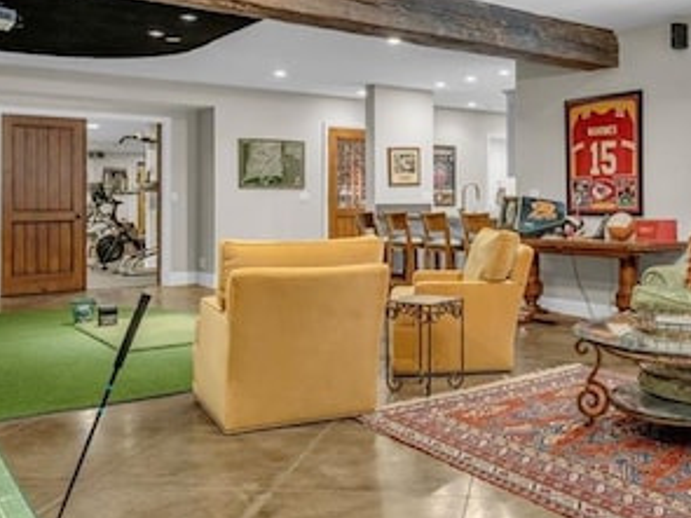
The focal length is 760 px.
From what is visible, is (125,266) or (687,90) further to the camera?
(125,266)

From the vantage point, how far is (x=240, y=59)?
25.3ft

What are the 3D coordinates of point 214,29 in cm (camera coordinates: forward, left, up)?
(629, 103, 187)

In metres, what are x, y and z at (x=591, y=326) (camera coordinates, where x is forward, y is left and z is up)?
(3.53, -1.18, -0.32)

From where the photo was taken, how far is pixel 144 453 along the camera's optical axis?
3.56m

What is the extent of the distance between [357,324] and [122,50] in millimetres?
4702

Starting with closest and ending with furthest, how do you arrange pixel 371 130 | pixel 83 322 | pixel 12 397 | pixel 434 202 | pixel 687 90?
pixel 12 397 → pixel 687 90 → pixel 83 322 → pixel 371 130 → pixel 434 202

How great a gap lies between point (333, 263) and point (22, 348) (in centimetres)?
307

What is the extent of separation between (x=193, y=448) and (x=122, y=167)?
14078 mm

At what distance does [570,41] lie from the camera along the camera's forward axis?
5.92 m

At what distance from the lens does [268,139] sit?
32.7 feet

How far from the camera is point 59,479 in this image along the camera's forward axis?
3.31 m

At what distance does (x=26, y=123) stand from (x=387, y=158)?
4.12 metres

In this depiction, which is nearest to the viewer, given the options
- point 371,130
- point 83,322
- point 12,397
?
point 12,397

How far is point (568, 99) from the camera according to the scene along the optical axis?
21.9 feet

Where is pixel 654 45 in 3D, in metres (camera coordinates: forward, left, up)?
(5.88, -2.55, 1.76)

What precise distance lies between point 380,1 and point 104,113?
223 inches

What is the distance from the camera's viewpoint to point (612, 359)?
494 centimetres

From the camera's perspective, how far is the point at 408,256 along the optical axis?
24.6 feet

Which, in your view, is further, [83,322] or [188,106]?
[188,106]

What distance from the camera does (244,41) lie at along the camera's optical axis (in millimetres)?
6808

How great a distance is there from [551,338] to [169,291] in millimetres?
5312

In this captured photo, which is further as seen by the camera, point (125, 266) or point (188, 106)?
point (125, 266)
